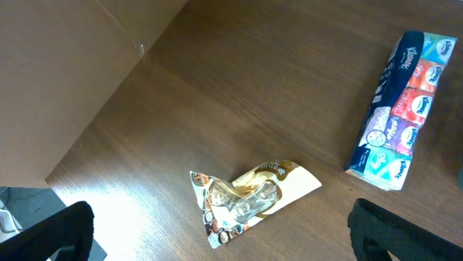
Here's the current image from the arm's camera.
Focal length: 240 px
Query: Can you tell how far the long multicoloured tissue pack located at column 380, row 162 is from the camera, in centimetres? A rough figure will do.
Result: 35 centimetres
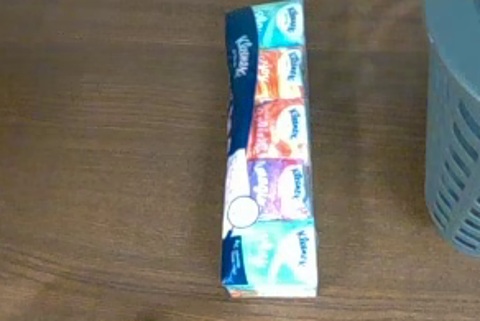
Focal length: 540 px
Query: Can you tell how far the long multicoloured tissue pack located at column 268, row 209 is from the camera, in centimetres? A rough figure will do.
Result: 42 centimetres
